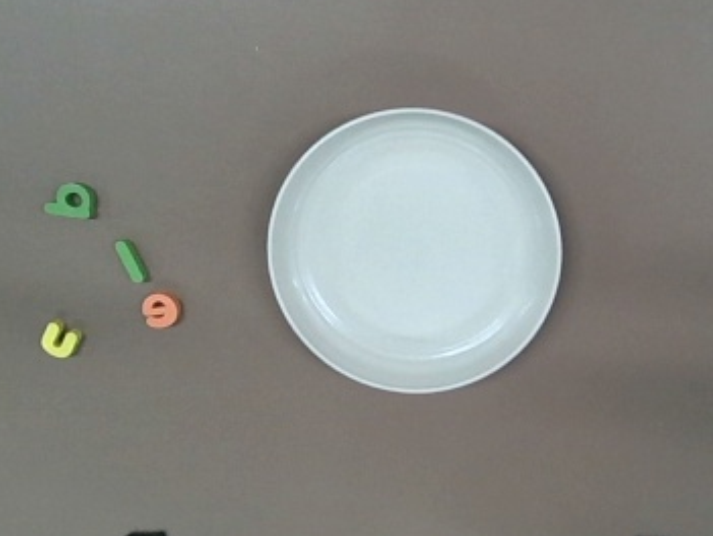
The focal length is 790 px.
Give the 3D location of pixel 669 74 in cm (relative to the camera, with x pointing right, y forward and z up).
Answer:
(20.7, 49.9, 12.9)

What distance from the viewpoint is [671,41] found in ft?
1.621

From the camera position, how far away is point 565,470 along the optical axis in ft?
1.901

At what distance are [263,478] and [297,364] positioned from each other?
0.326 ft

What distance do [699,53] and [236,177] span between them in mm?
325

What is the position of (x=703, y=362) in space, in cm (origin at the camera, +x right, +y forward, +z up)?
(25.2, 54.2, -6.9)

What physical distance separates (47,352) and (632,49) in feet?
1.555

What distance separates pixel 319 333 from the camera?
0.572 meters

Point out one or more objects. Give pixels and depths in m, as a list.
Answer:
- beige plate (415, 250): 0.552 m

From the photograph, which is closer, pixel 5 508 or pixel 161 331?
pixel 161 331

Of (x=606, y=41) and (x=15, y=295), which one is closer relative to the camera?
(x=606, y=41)

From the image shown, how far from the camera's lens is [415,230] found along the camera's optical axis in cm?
54.8

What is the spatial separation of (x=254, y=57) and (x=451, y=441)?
309mm

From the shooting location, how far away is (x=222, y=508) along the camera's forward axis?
632 mm

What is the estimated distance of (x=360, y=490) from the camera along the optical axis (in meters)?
0.610

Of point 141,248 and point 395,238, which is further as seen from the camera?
point 141,248

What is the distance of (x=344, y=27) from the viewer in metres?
0.526

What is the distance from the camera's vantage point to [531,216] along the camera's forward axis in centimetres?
52.6
